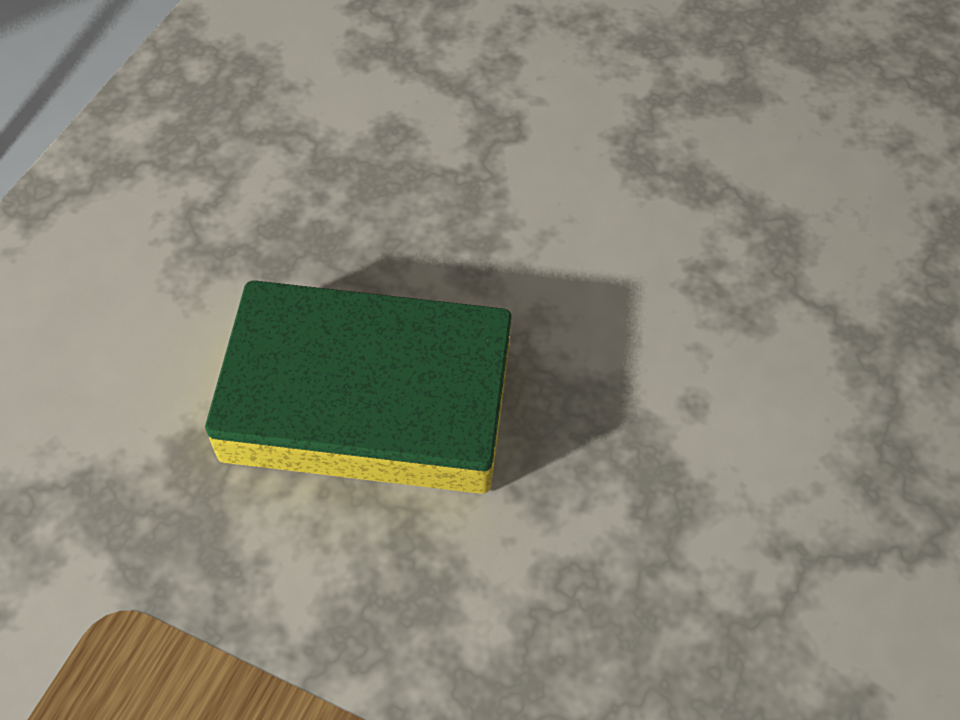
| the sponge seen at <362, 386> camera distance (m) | 0.39 |
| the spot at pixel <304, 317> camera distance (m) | 0.41 |
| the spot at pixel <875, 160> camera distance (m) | 0.48 |
